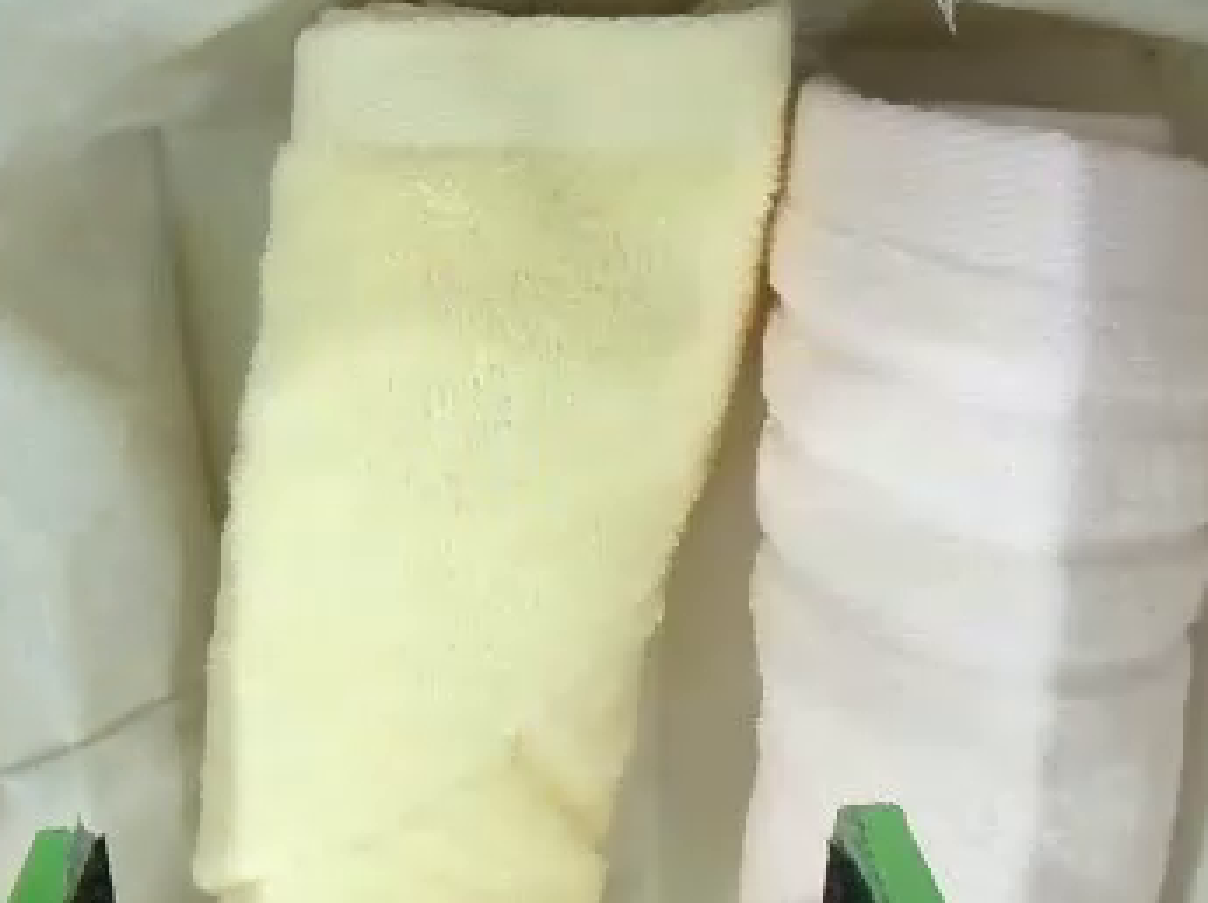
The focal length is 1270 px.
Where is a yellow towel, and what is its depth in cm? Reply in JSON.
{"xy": [474, 547], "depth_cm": 19.6}
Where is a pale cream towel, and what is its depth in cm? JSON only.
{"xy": [982, 621], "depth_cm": 17.8}
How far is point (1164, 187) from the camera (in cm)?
15.5
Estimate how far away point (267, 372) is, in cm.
20.1
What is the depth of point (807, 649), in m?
0.199
